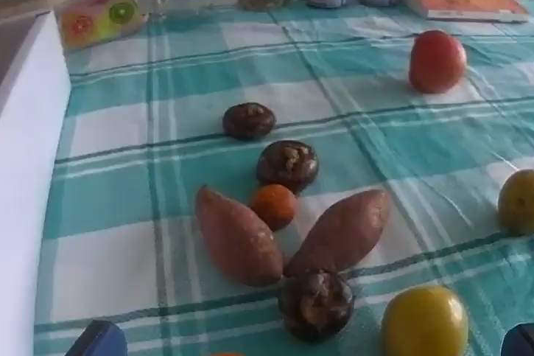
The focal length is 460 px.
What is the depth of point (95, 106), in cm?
43.2
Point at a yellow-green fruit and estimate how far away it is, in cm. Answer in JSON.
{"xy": [425, 324], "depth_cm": 21.9}
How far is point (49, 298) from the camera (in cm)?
26.3
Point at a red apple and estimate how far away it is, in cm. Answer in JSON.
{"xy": [437, 54], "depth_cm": 43.4}
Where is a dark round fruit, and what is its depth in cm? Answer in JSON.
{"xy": [314, 301], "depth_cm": 24.8}
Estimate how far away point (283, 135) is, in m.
0.40
